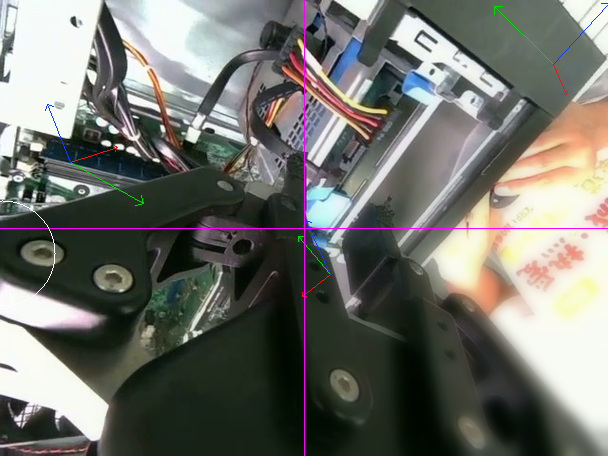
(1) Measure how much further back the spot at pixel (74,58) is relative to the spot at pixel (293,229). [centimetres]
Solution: 2.2 cm.
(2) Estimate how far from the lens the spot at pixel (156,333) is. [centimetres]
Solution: 43.1 cm.
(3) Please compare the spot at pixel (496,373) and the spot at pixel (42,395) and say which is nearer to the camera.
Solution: The spot at pixel (42,395).
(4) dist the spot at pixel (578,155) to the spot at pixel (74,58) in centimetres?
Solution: 48.0 cm.
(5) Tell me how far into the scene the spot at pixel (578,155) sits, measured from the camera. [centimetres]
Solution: 41.4 cm.
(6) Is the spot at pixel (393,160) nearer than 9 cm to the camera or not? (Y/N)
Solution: N.
